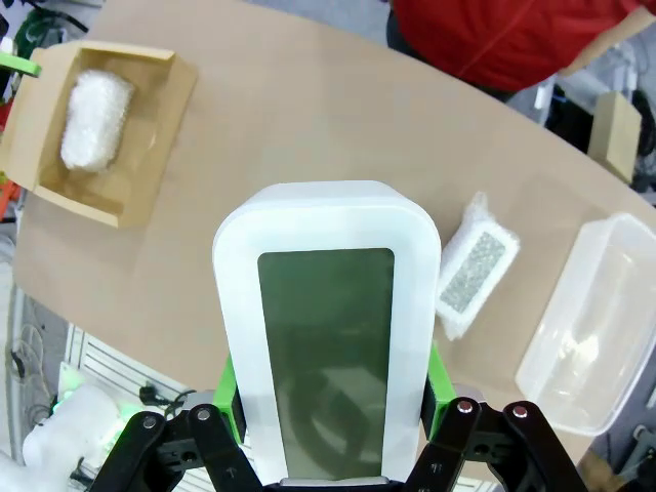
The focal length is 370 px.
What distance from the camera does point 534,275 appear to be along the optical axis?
1.716ft

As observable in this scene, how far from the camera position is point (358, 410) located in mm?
119

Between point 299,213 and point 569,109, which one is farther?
point 569,109

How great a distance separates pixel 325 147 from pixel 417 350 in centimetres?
43.5

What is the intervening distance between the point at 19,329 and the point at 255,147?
72.11 inches

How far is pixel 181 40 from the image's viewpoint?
0.488m

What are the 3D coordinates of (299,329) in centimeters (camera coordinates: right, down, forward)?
(-0.8, 2.2, 10.8)

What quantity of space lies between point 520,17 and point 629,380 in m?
0.586

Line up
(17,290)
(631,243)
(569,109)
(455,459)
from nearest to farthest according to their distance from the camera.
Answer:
(455,459) < (631,243) < (569,109) < (17,290)

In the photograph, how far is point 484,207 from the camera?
473mm

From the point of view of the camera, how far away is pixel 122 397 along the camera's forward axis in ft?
2.282

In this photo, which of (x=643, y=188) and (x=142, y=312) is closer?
(x=142, y=312)

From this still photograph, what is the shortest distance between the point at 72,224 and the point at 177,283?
0.223 metres

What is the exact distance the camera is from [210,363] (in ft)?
1.790

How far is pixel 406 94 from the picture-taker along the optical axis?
0.496 m

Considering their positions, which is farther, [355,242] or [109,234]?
[109,234]

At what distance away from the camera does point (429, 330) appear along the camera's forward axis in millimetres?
109

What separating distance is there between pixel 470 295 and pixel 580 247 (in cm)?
21.2

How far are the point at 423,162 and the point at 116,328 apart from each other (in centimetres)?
54.8

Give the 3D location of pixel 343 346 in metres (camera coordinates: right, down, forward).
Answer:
(0.005, 0.028, 0.110)

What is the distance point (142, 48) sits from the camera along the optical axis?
40.1 cm

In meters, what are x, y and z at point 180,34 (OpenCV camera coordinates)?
(-0.233, -0.347, 0.487)

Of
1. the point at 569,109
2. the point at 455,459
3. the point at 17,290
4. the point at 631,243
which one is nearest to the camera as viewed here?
the point at 455,459
